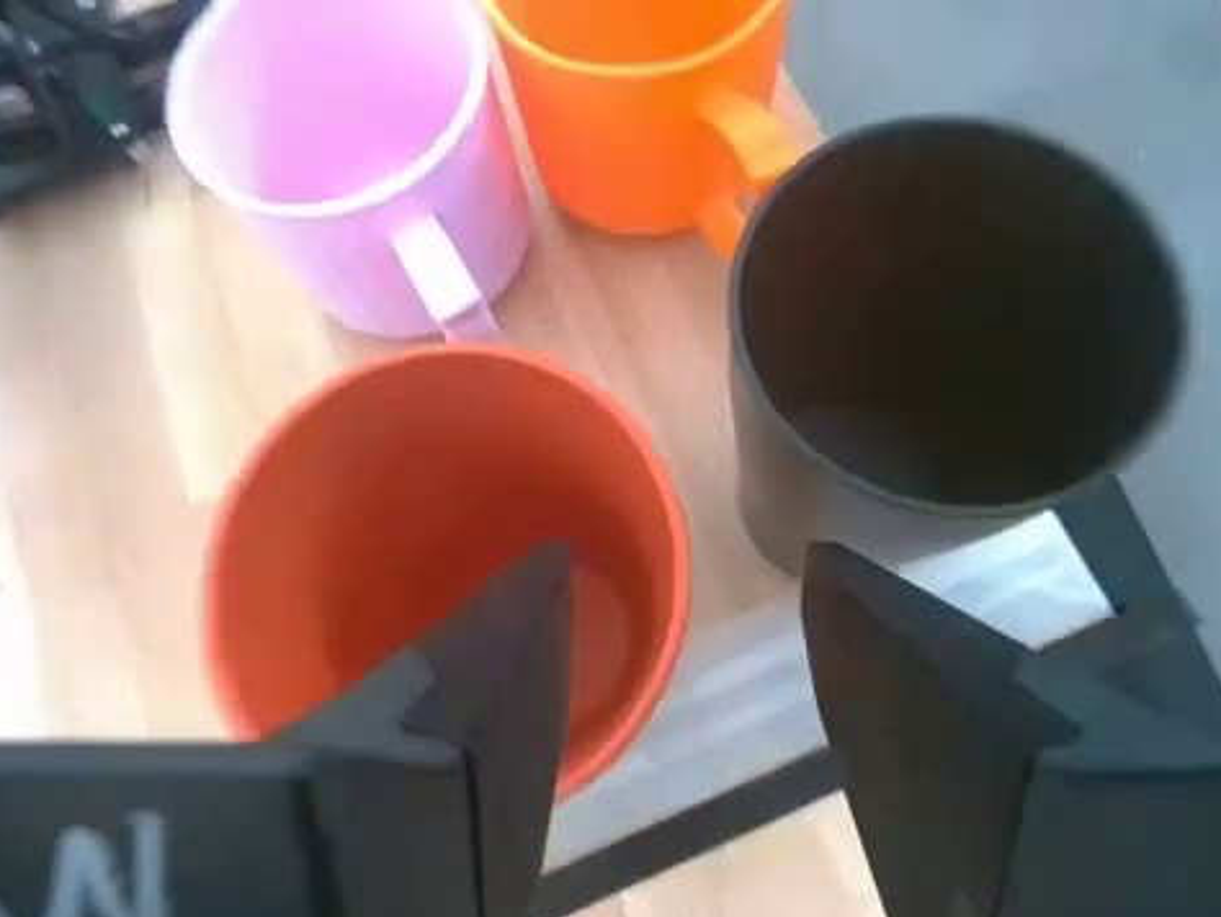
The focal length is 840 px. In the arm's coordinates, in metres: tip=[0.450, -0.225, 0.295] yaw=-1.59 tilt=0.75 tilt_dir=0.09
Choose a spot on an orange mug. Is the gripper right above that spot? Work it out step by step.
Orange mug: pixel (642, 75)
Going straight down, the gripper lands at: (694, 711)
Error right in the picture ≈ -0.008 m
Error up in the picture ≈ 0.143 m
Picture right, in the arm's axes = (cos(yaw), sin(yaw)) = (cos(-1.59), sin(-1.59)) = (-0.019, -1.000)
Picture up, in the arm's axes = (-sin(yaw), cos(yaw)) = (1.000, -0.019)
Move = error right * picture right + error up * picture up = -0.008 * (-0.019, -1.000) + 0.143 * (1.000, -0.019) = (0.143, 0.005) m
Target = tip + move = (0.450, -0.225) + (0.143, 0.005) = (0.593, -0.220) m
Distance to move = sqrt(0.143^2 + 0.005^2) = 0.143 m
Lined up (within 0.02 m)? 0.143 >= 0.02, so no
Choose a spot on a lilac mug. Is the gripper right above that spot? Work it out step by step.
Lilac mug: pixel (333, 112)
Going straight down, the gripper lands at: (694, 711)
Error right in the picture ≈ -0.106 m
Error up in the picture ≈ 0.175 m
Picture right, in the arm's axes = (cos(yaw), sin(yaw)) = (cos(-1.59), sin(-1.59)) = (-0.019, -1.000)
Picture up, in the arm's axes = (-sin(yaw), cos(yaw)) = (1.000, -0.019)
Move = error right * picture right + error up * picture up = -0.106 * (-0.019, -1.000) + 0.175 * (1.000, -0.019) = (0.177, 0.103) m
Target = tip + move = (0.450, -0.225) + (0.177, 0.103) = (0.627, -0.122) m
Distance to move = sqrt(0.177^2 + 0.103^2) = 0.205 m
Lined up (within 0.02 m)? 0.205 >= 0.02, so no
